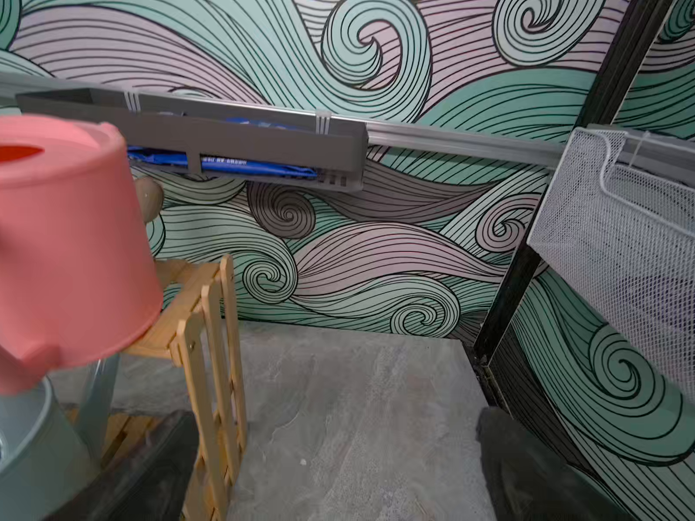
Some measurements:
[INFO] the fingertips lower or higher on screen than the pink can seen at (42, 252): Lower
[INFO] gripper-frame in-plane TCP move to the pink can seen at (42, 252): Left by 14 centimetres, up by 3 centimetres
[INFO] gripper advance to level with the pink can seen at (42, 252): 6 centimetres
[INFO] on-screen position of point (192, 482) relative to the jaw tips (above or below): Below
